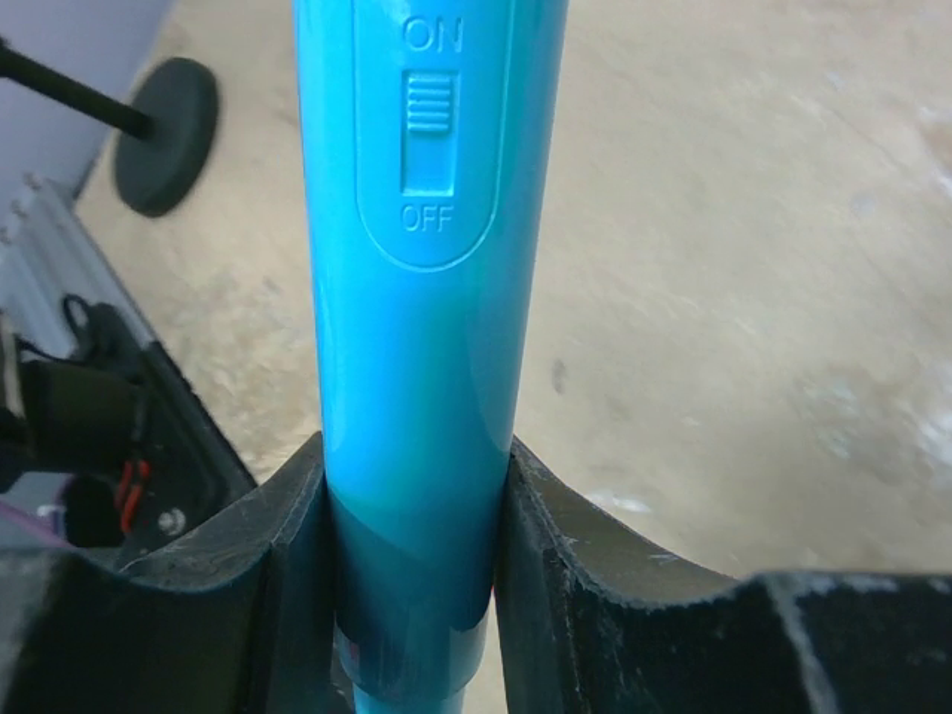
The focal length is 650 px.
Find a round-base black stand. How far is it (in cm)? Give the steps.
Location: (158, 162)
Opposite edges: (138, 211), (195, 61)
Size in the image = sqrt((195 - 138)^2 + (211 - 61)^2) = 160 px
Actual size: about 10.5 cm
Depth = focal length * actual size / size in the image = 650 * 10.5 / 160 = 42.7 cm
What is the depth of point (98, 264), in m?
0.474
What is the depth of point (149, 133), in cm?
43.0
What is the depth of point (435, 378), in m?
0.087
